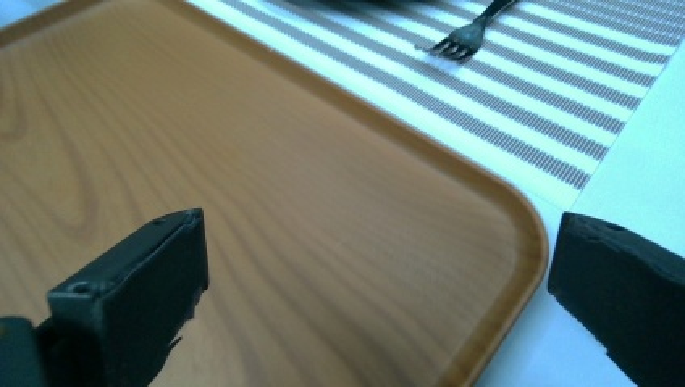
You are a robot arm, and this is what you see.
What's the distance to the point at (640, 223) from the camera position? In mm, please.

I'd estimate 154 millimetres.

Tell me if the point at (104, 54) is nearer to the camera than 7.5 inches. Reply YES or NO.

NO.

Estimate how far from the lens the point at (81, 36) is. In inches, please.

10.6 inches from the camera.

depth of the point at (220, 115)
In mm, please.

I'd say 206 millimetres.

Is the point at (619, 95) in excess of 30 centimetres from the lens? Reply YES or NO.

NO.

